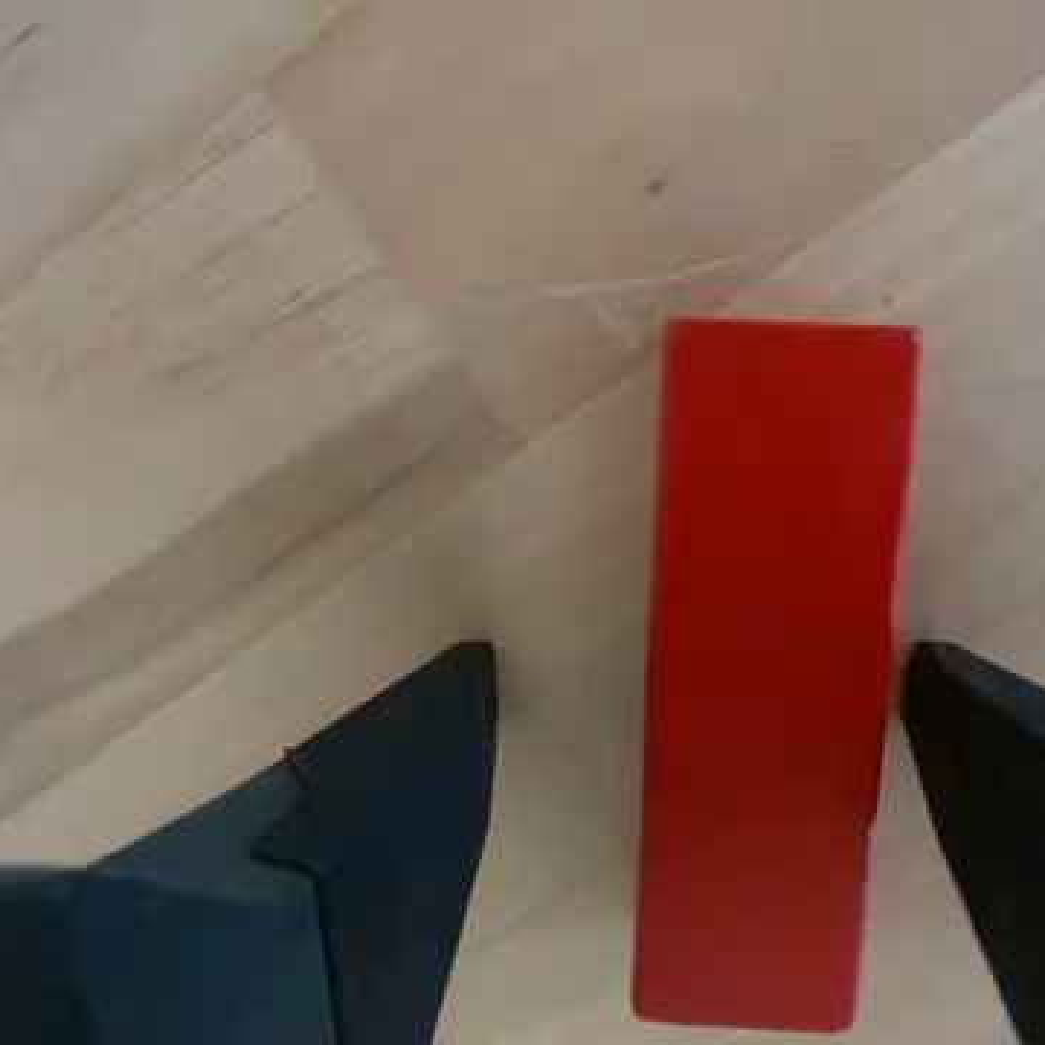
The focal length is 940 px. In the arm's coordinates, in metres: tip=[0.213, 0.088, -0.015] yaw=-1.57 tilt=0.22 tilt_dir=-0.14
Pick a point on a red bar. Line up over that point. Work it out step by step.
Red bar: pixel (773, 669)
Spot straight below the gripper: (693, 694)
Gap right in the picture ≈ 0.006 m
Gap up in the picture ≈ 0.008 m
Picture right, in the arm's axes = (cos(yaw), sin(yaw)) = (cos(-1.57), sin(-1.57)) = (0.001, -1.000)
Picture up, in the arm's axes = (-sin(yaw), cos(yaw)) = (1.000, 0.001)
Move = gap right × picture right + gap up × picture up = 0.006 × (0.001, -1.000) + 0.008 × (1.000, 0.001) = (0.008, -0.006) m
Goal = tip + move = (0.213, 0.088) + (0.008, -0.006) = (0.221, 0.082) m
Distance to move = √(0.008² + (-0.006)²) = 0.010 m
Already lined up (within 0.02 m)? 0.010 < 0.02, so yes
